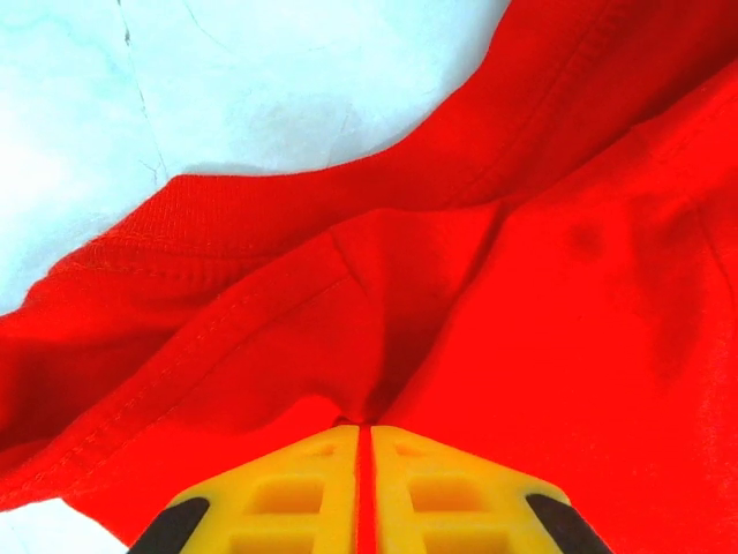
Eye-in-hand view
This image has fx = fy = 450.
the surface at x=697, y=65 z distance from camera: 4.2 in.
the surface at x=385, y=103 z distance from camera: 4.2 in.
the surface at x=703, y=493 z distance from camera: 5.7 in.
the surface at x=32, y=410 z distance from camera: 4.2 in.
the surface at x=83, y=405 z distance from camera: 4.3 in.
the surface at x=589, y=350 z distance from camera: 5.1 in.
